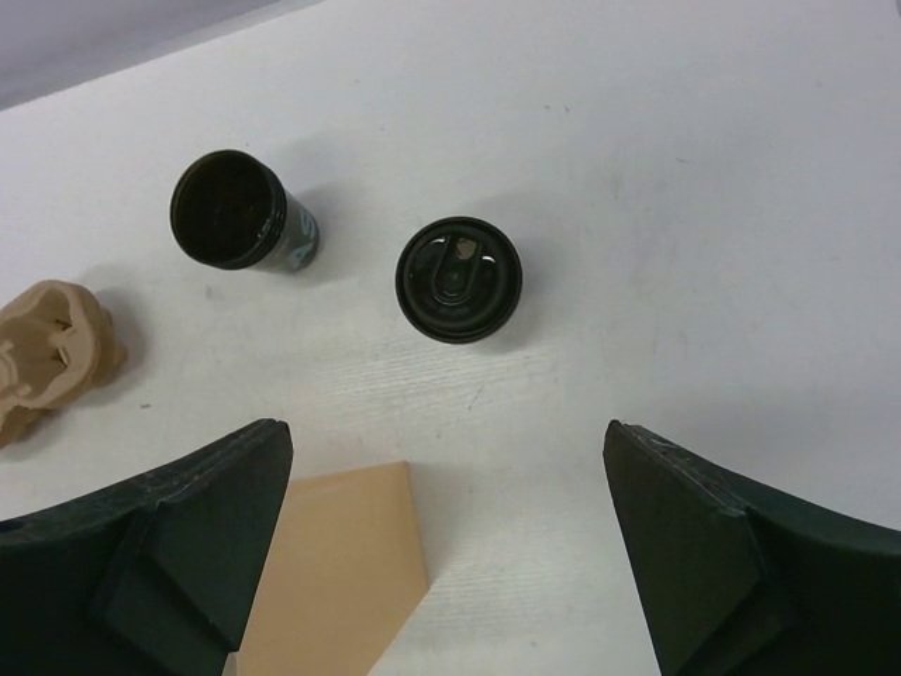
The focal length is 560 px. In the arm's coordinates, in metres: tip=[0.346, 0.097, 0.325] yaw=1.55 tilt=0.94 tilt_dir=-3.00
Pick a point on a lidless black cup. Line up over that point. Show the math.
Lidless black cup: pixel (235, 218)
Spot straight below the gripper: (525, 378)
Offset right in the image ≈ -0.230 m
Offset up in the image ≈ 0.130 m
Image right, in the arm's axes = (cos(yaw), sin(yaw)) = (cos(1.55), sin(1.55)) = (0.021, 1.000)
Image up, in the arm's axes = (-sin(yaw), cos(yaw)) = (-1.000, 0.021)
Move = offset right × image right + offset up × image up = -0.230 × (0.021, 1.000) + 0.130 × (-1.000, 0.021) = (-0.135, -0.227) m
Goal = tip + move = (0.346, 0.097) + (-0.135, -0.227) = (0.211, -0.130) m
Distance to move = √((-0.135)² + (-0.227)²) = 0.264 m
Lined up before moving (within 0.02 m)? 0.264 ≥ 0.02, so no
